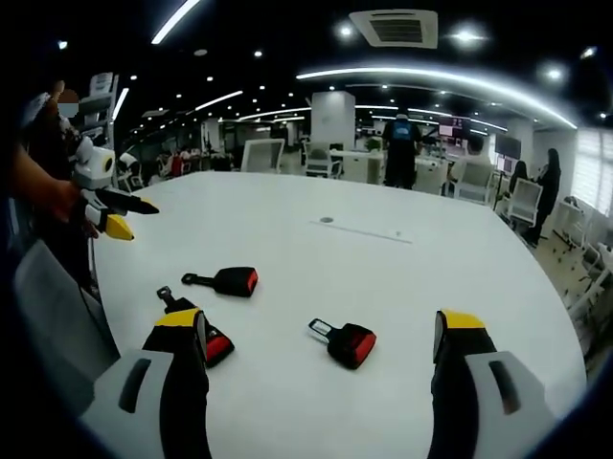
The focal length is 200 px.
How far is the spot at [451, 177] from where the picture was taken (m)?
Depth: 1.97m.
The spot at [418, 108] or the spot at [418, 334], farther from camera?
The spot at [418, 108] is further away.
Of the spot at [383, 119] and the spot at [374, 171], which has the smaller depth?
Pretty sure it's the spot at [374, 171].
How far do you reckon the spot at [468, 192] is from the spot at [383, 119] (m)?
I'd say 4.41m.
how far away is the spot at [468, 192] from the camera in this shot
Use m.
The spot at [468, 192] sits about 1.81m away.
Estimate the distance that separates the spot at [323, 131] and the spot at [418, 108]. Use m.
Estimated: 2.93m.
